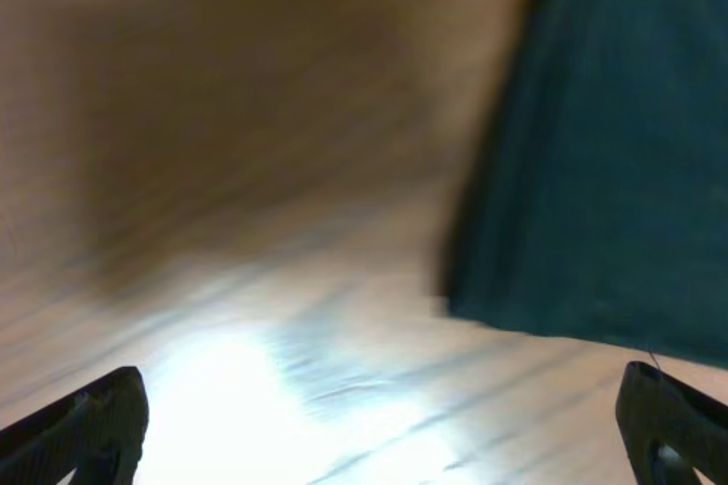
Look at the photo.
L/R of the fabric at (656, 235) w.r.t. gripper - right
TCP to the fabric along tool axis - 84 millimeters
